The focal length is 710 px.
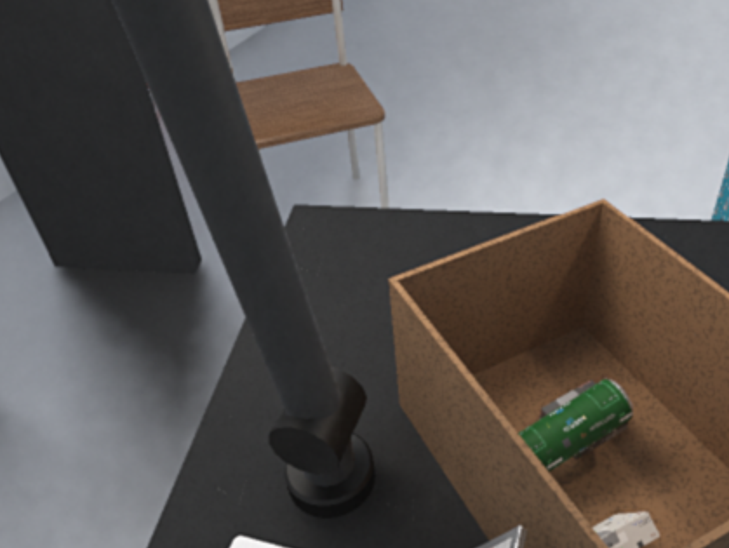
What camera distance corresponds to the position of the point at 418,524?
79.3 centimetres

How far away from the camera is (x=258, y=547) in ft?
2.56

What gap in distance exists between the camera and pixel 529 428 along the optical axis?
0.77m

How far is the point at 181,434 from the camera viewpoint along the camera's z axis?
1.87 m

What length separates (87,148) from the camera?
2101 millimetres

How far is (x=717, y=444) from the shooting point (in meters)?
0.80

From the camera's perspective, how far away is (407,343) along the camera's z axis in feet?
2.62

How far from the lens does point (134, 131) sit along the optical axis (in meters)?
2.03

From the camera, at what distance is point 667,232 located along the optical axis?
3.756 ft
